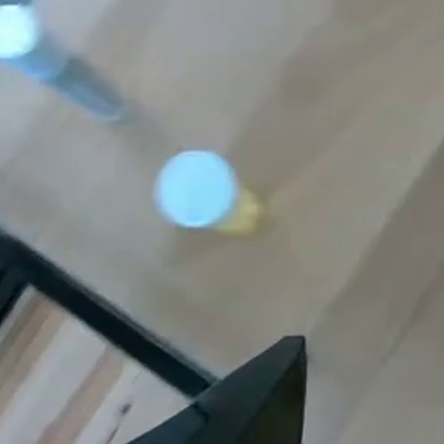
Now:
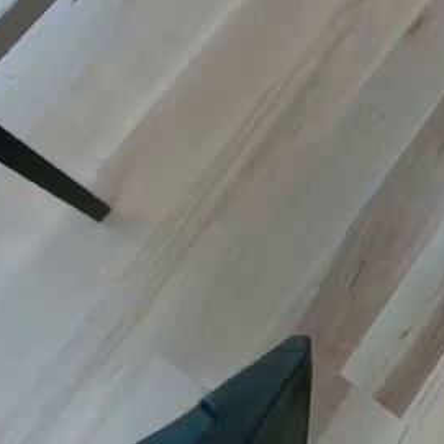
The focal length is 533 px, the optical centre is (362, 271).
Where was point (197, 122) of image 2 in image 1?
[369, 283]
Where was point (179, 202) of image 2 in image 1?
[360, 350]
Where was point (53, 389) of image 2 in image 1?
out of view
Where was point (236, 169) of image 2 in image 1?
[402, 320]
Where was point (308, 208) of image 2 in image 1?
out of view
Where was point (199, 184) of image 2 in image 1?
[374, 334]
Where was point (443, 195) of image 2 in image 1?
out of view
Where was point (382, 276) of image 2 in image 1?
out of view
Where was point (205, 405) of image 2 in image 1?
on the gripper
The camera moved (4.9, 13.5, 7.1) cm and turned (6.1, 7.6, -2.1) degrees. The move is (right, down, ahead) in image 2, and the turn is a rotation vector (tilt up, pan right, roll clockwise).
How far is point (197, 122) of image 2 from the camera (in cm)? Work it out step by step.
Match in image 1: (369, 283)
Lens distortion: small
Without the rotation = (369, 283) rotated by (-6.1, -7.6, 2.1) degrees = (296, 339)
Disparity in y = 339 - 122 = 217 px
Pixels from centre = 339 - 271 = 68 px
Depth = (focal length * move down - pixels from centre * move ahead) / disparity = (533 * 13.5 - 68 * 7.1) / 217 = (7195.5 - 482.8) / 217 = 6712.7 / 217 = 30.9 cm
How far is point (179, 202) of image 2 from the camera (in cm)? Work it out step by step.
Match in image 1: (360, 350)
Lens distortion: small
Without the rotation = (360, 350) rotated by (-6.1, -7.6, 2.1) degrees = (284, 409)
Disparity in y = 409 - 202 = 207 px
Pixels from centre = 409 - 271 = 138 px
Depth = (focal length * move down - pixels from centre * move ahead) / disparity = (533 * 13.5 - 138 * 7.1) / 207 = (7195.5 - 979.8) / 207 = 6215.7 / 207 = 30.0 cm
